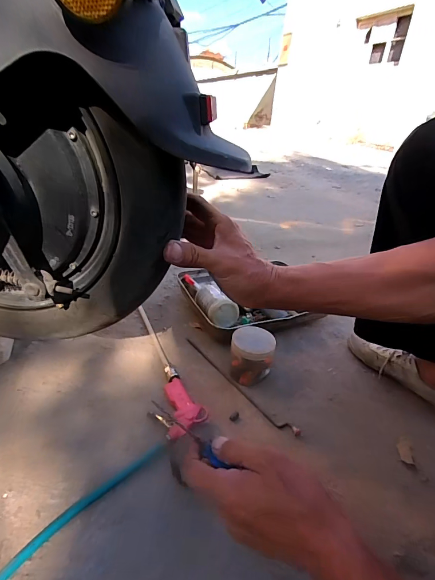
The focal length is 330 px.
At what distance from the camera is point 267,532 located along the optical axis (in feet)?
0.86

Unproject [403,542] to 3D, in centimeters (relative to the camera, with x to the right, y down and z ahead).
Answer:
(23.4, 31.9, 41.4)

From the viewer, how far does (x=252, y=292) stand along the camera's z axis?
0.35m

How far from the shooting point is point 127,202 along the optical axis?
296 mm

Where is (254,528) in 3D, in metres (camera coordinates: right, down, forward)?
(0.030, 0.193, 0.265)

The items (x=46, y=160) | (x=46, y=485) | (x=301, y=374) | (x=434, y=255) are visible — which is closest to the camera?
(x=46, y=160)

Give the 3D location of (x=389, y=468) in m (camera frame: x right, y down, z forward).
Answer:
(0.261, 0.271, 0.499)

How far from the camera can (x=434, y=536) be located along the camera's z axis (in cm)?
42.0

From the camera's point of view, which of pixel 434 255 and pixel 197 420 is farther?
pixel 197 420

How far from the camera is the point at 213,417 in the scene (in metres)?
0.56

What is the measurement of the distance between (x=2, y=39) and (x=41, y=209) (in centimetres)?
12.6

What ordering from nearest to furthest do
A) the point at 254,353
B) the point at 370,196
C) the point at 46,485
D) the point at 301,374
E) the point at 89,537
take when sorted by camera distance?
1. the point at 89,537
2. the point at 46,485
3. the point at 254,353
4. the point at 301,374
5. the point at 370,196

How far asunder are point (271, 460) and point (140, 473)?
0.24 meters

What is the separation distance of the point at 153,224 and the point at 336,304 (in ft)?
0.68

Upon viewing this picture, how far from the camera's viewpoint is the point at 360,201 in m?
2.14

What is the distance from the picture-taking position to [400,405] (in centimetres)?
61.4

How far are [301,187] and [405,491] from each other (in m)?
2.14

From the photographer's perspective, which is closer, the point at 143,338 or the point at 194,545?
the point at 194,545

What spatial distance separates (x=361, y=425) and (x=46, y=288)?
1.763ft

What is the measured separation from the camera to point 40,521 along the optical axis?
38.8cm

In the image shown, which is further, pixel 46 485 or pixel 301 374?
pixel 301 374

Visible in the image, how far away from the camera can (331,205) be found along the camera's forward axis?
197.3 centimetres

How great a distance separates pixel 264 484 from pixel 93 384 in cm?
40.9
